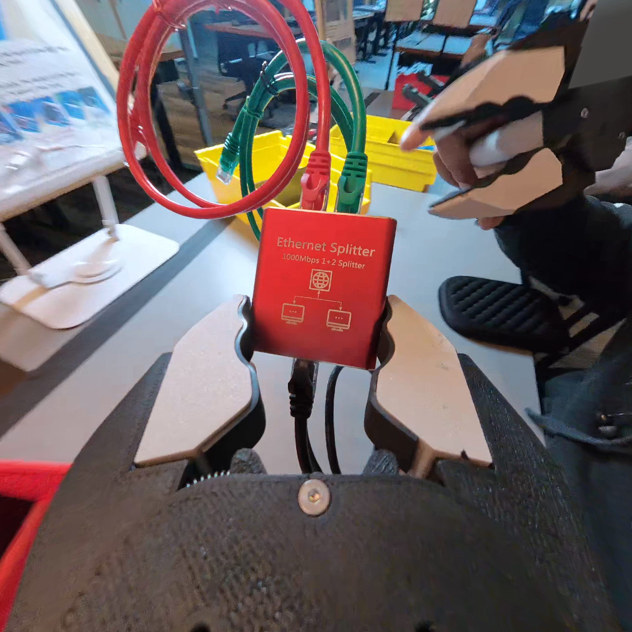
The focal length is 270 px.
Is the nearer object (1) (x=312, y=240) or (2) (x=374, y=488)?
(2) (x=374, y=488)

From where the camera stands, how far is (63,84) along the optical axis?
0.324 metres

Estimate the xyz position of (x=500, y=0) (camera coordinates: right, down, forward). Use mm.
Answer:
(2213, -3782, 3175)

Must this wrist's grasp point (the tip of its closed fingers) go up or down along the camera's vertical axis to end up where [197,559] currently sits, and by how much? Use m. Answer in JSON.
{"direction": "down", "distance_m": 0.048}

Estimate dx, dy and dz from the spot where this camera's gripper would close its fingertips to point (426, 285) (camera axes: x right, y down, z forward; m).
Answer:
(0.193, -0.043, 0.316)

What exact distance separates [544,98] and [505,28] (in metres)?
4.705

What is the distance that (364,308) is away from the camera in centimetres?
11.0

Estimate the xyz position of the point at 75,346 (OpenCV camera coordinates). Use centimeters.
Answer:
(-32.3, 4.0, 35.6)

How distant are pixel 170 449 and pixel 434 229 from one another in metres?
0.625

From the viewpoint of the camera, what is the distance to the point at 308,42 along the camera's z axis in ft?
0.380

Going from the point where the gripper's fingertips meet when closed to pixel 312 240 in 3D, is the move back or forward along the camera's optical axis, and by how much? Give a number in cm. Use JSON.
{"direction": "back", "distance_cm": 3.3}

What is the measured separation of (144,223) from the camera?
21.20 inches

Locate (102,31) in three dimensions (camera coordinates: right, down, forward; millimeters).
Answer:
(-2891, -3850, 3591)

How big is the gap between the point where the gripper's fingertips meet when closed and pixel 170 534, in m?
0.112

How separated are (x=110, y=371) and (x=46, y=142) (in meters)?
0.282

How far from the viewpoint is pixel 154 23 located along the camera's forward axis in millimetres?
123

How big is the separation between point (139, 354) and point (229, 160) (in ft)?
1.005

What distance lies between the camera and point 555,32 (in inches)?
5.66

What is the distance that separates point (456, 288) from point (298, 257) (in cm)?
39.9

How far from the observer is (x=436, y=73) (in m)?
2.115

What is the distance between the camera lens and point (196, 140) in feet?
8.689

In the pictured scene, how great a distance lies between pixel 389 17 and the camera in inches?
68.98

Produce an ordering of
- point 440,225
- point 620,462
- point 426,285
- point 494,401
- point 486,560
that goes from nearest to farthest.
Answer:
1. point 486,560
2. point 494,401
3. point 620,462
4. point 426,285
5. point 440,225

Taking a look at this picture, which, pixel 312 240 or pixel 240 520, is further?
pixel 312 240

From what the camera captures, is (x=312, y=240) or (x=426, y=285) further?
(x=426, y=285)

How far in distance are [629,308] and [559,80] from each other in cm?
33.5

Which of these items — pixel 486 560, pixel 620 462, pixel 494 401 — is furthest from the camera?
pixel 620 462
